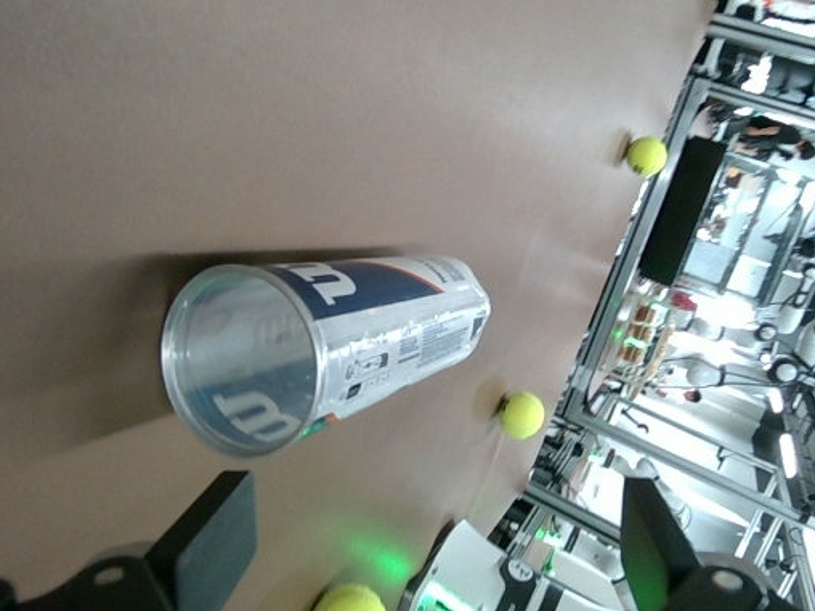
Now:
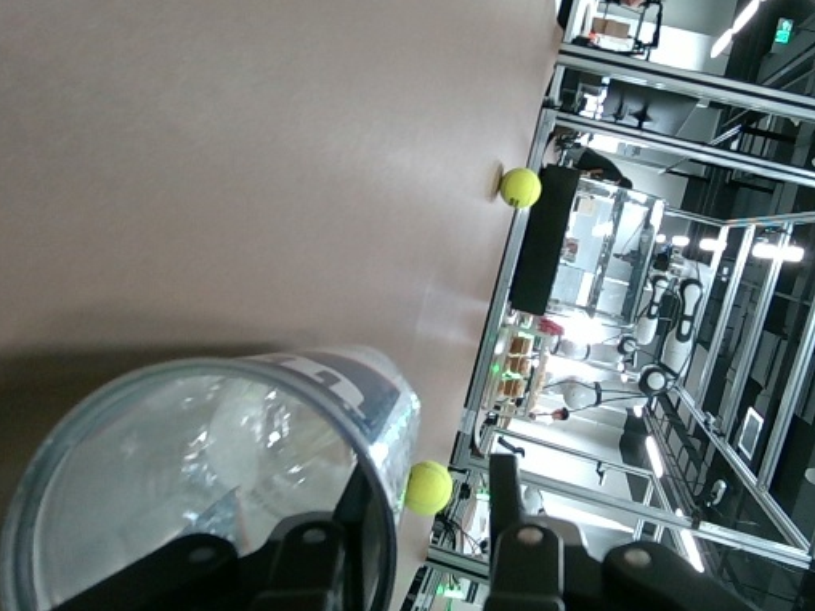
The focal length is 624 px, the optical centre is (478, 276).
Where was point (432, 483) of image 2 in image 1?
[525, 411]
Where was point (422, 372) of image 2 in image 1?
[525, 317]
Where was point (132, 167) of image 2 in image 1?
[303, 117]
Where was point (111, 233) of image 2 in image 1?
[289, 156]
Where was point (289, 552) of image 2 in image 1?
on the gripper
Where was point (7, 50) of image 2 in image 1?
[248, 53]
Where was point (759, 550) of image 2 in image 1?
out of view
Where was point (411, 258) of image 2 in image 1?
[517, 207]
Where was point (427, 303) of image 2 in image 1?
[533, 250]
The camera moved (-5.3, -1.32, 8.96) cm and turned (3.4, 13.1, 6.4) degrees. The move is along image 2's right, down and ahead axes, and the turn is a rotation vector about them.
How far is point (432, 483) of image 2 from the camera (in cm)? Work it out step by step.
Match in image 1: (525, 411)
Lens distortion: small
Without the rotation = (525, 411) rotated by (-3.4, -13.1, -6.4) degrees = (399, 453)
Disparity in x = 399 - 432 = -33 px
Pixels from centre = 399 - 478 = -79 px
Depth = (focal length * move right - pixels from centre * move ahead) / disparity = (624 * (-5.3) - (-79) * 8.96) / (-33) = (-3307.2 - (-707.84)) / (-33) = -2599.36 / (-33) = 78.8 cm
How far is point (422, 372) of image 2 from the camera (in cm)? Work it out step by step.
Match in image 1: (525, 317)
Lens distortion: small
Without the rotation = (525, 317) rotated by (-3.4, -13.1, -6.4) degrees = (388, 357)
Disparity in x = 388 - 422 = -34 px
Pixels from centre = 388 - 478 = -90 px
Depth = (focal length * move right - pixels from centre * move ahead) / disparity = (624 * (-5.3) - (-90) * 8.96) / (-34) = (-3307.2 - (-806.4)) / (-34) = -2500.8 / (-34) = 73.6 cm
